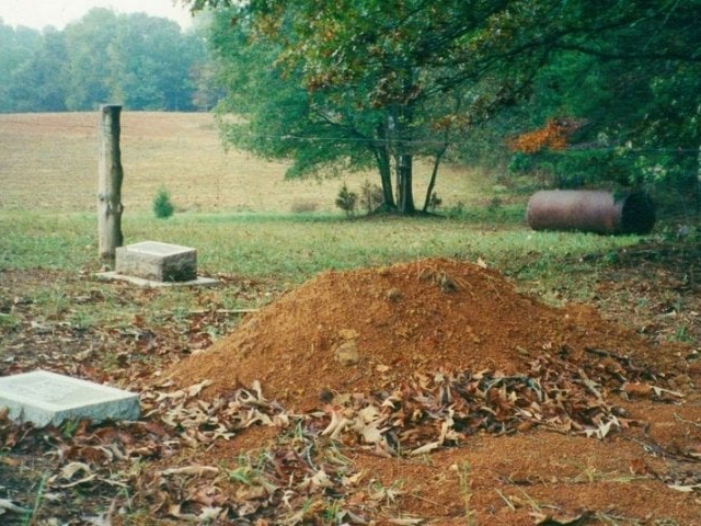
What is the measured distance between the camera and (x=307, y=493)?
419cm

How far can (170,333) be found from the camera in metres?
7.98

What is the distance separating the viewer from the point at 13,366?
6.50m

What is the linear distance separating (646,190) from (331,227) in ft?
24.7

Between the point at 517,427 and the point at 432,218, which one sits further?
the point at 432,218

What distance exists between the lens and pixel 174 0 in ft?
55.8

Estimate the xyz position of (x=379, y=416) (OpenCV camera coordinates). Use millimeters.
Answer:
(171, 905, 5094)

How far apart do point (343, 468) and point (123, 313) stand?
4.75 m

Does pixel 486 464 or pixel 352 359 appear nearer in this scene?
pixel 486 464

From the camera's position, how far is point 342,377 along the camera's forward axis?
5.60m

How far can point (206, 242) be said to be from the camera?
16212mm

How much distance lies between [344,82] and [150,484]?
8.24 metres

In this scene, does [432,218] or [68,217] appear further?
[432,218]

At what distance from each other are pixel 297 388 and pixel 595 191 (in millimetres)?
15286

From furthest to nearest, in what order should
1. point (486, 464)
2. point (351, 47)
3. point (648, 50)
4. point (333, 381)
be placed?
point (648, 50), point (351, 47), point (333, 381), point (486, 464)

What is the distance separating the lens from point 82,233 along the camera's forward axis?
16753 mm

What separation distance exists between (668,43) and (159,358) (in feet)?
31.4

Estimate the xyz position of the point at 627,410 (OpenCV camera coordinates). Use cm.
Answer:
(176, 94, 553)

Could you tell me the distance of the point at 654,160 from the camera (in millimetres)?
14357

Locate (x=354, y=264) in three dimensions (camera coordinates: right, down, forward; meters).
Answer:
(0.06, 0.02, 13.19)

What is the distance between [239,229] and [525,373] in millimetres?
14743

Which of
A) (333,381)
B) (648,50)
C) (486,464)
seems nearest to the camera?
(486,464)

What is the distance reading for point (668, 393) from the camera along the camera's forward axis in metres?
5.97
